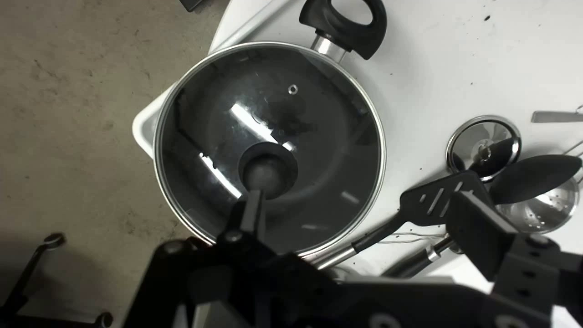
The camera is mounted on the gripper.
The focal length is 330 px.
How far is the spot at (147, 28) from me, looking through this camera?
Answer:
approx. 1.109m
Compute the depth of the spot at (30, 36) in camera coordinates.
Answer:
approx. 1.127m
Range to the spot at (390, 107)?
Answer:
approx. 0.461m
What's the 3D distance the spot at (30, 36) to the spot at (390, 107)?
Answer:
approx. 1.264m
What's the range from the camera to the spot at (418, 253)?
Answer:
approx. 0.524m
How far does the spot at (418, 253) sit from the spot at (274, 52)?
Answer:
approx. 0.381m
